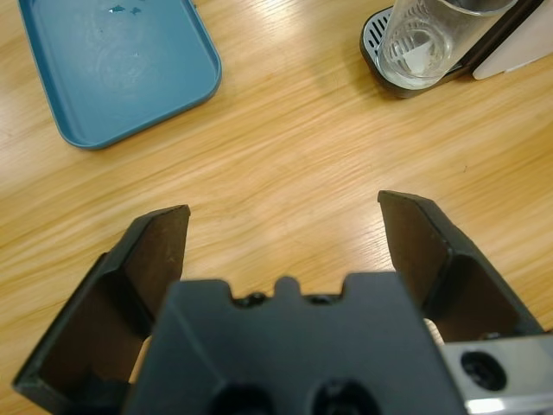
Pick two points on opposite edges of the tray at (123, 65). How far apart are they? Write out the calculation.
Real span: about 17.2 cm
Edges: (41, 80), (204, 27)
Span in pixels = sqrt((204 - 41)^2 + (80 - 27)^2) = 171 px
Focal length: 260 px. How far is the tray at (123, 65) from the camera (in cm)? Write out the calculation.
Distance from the camera = focal length * real span / span in pixels = 260 * 17.2 / 171 = 26.2 cm
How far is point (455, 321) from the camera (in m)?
0.080
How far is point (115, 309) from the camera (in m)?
0.076
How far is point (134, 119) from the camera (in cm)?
25.2
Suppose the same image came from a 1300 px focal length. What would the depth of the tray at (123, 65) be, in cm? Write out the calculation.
Distance from the camera = focal length * real span / span in pixels = 1300 * 17.2 / 171 = 130.8 cm
